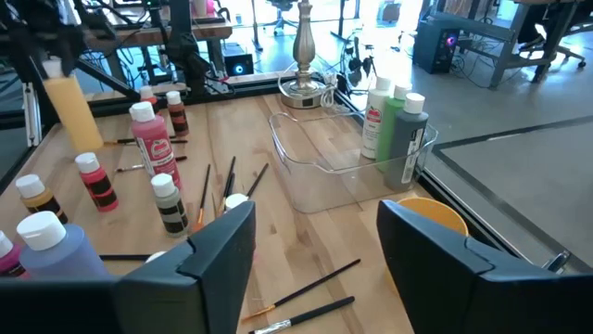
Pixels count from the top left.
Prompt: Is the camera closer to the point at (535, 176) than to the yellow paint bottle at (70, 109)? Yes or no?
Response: No

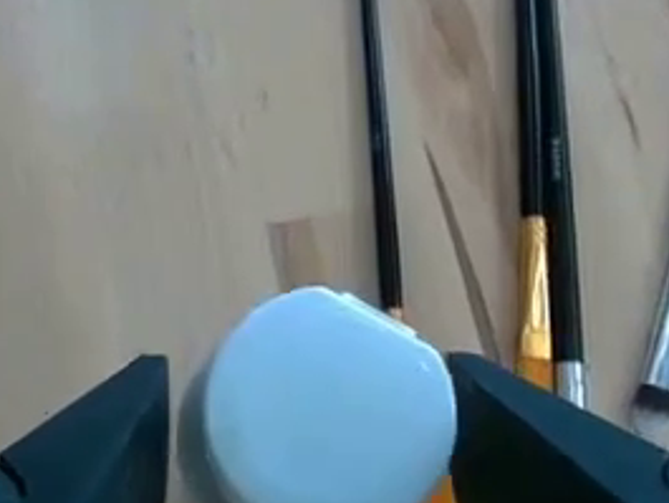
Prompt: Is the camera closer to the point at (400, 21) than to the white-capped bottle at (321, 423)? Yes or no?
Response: No

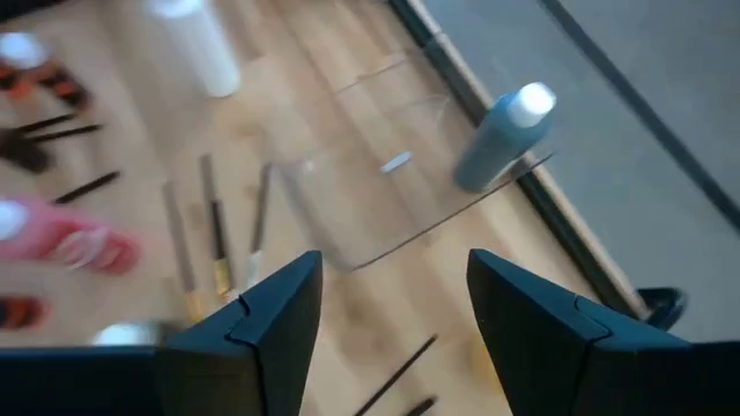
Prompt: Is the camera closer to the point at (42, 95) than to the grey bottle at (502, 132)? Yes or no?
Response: No

